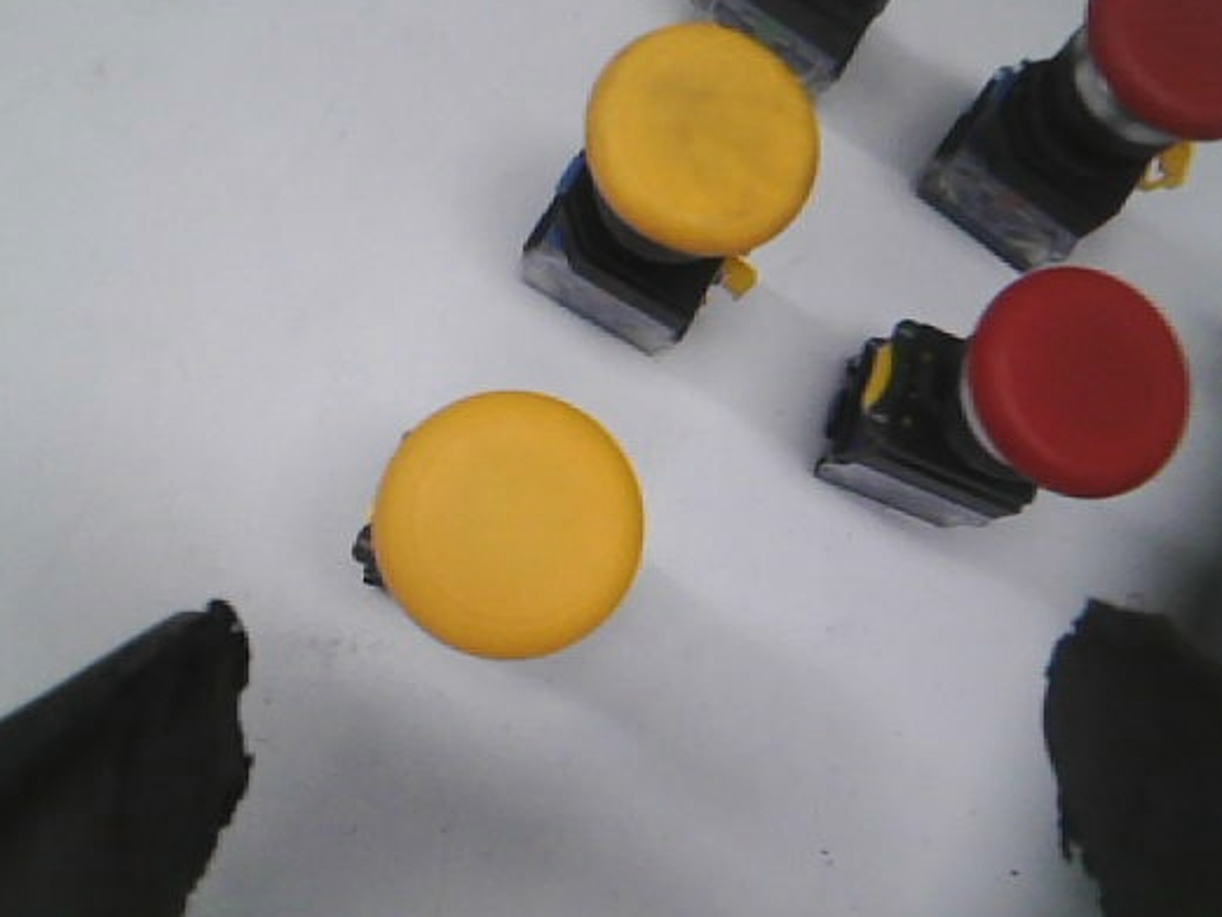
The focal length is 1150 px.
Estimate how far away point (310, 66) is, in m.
0.24
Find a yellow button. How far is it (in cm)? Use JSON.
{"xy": [507, 500], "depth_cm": 16.2}
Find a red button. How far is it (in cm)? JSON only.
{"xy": [1075, 369], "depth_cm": 18.7}
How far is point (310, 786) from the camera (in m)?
0.22
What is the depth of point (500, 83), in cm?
25.2
